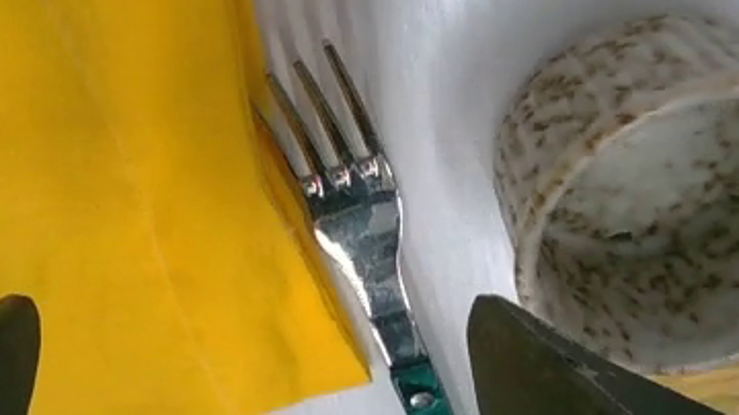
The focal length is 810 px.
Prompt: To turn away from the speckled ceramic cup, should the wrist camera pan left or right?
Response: left

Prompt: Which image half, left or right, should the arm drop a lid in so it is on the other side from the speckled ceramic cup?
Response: left

